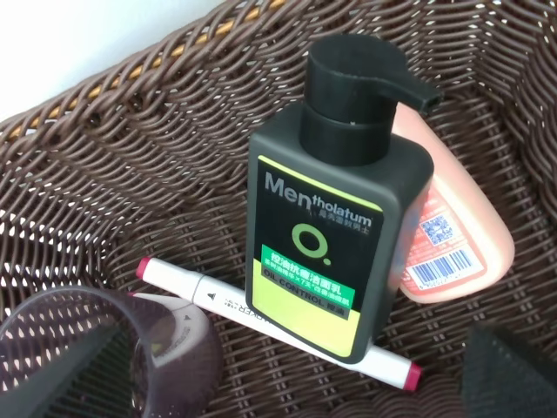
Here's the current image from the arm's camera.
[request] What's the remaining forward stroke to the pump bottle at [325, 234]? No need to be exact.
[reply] 78 mm
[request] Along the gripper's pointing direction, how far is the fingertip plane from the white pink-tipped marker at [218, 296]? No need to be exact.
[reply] 130 mm
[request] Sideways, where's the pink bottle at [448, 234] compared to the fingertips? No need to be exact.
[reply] Right: 65 mm
